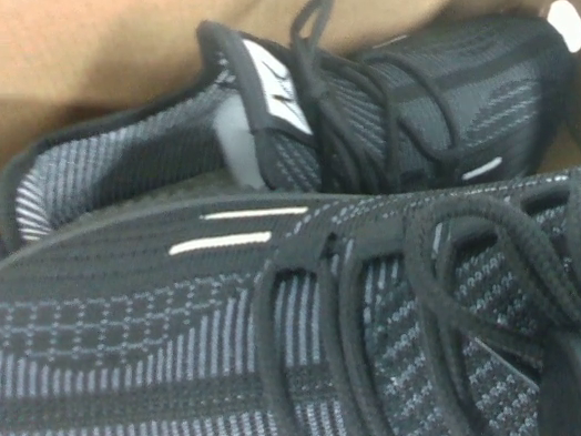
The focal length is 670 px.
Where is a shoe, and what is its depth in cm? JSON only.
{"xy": [455, 103], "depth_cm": 28.3}
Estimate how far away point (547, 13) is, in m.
0.344
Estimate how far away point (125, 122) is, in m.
0.254
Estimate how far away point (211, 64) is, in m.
0.242
